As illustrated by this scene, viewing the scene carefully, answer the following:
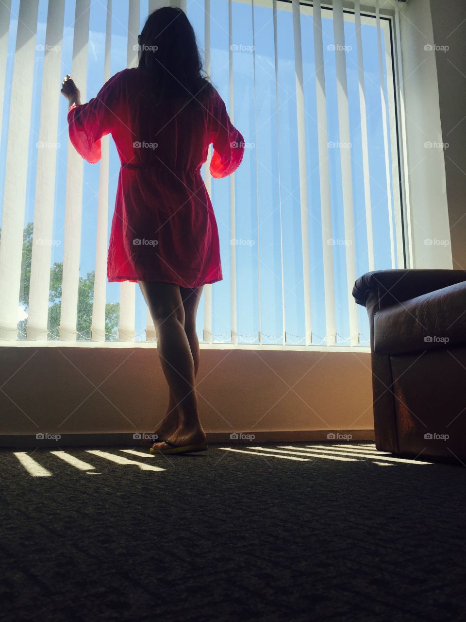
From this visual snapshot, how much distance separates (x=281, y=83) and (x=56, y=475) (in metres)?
2.01

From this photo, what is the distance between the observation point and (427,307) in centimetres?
139

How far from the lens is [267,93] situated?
236cm

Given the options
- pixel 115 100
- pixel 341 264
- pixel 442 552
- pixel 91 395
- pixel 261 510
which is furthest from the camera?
pixel 341 264

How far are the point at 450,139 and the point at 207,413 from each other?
1.82m

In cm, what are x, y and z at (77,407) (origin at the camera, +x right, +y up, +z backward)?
(-59, -36, -193)

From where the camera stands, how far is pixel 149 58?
1642mm

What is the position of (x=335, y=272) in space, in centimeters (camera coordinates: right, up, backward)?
(47, 18, -235)

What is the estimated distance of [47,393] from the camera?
1.92 meters

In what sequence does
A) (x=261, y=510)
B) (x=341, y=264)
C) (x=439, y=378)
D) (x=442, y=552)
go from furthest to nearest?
(x=341, y=264) → (x=439, y=378) → (x=261, y=510) → (x=442, y=552)

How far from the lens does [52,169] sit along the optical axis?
2.07m

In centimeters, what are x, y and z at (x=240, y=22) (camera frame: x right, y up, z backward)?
(4, 135, -239)

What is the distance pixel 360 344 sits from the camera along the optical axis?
7.63 ft

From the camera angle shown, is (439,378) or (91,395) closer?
(439,378)

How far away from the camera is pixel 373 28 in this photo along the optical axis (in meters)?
2.70

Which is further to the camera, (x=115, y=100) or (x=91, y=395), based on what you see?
(x=91, y=395)

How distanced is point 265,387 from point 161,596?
1713mm

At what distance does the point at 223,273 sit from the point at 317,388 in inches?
25.1

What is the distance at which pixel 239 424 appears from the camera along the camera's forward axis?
2.08m

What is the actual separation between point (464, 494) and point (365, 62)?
91.5 inches

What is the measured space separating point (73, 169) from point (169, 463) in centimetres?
134

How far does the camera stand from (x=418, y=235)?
2605 millimetres

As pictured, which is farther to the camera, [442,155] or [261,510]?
[442,155]
